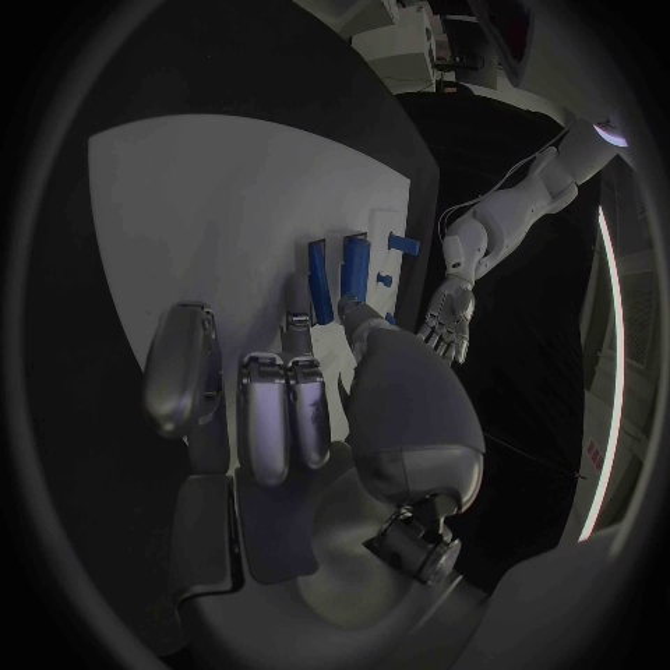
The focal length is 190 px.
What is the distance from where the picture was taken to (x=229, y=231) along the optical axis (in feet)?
0.295

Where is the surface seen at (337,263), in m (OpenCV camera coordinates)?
(0.005, -0.049, 0.154)

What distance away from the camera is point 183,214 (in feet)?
0.220

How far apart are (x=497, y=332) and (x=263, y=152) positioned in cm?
100.3

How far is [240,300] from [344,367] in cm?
17.2

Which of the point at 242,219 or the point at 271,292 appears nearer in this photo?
the point at 242,219

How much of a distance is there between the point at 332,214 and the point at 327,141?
0.051 m

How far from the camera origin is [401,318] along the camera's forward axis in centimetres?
47.4

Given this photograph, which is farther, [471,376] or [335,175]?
[471,376]

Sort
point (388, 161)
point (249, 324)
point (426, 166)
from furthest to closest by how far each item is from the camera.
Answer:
point (426, 166) → point (388, 161) → point (249, 324)

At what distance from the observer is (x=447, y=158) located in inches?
34.85

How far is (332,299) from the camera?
0.546 ft

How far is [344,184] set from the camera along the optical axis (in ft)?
0.501

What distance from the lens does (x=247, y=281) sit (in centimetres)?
10.9

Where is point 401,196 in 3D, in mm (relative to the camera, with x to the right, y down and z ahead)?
(116, -183, 265)

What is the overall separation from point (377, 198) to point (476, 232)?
266mm

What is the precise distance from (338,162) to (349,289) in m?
0.093

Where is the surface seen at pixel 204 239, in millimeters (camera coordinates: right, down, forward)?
(-66, -40, 80)

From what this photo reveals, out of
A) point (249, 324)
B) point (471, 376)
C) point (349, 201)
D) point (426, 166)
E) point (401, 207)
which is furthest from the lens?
point (471, 376)

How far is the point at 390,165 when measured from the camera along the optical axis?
8.37 inches

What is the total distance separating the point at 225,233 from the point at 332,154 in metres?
0.108

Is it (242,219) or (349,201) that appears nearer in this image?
(242,219)

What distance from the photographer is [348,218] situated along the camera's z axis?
0.172m
